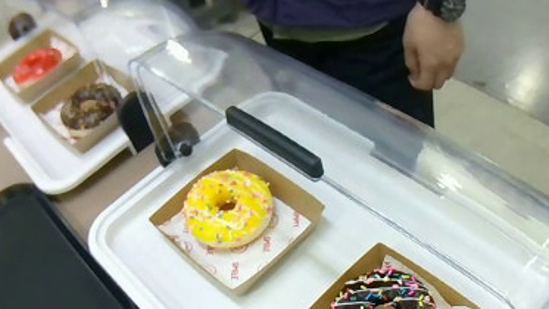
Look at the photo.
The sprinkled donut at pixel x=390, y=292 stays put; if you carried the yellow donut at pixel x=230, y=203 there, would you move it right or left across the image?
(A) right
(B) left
A

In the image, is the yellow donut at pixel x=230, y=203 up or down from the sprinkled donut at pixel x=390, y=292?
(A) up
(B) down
A

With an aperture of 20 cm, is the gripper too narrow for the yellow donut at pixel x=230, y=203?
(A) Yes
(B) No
B

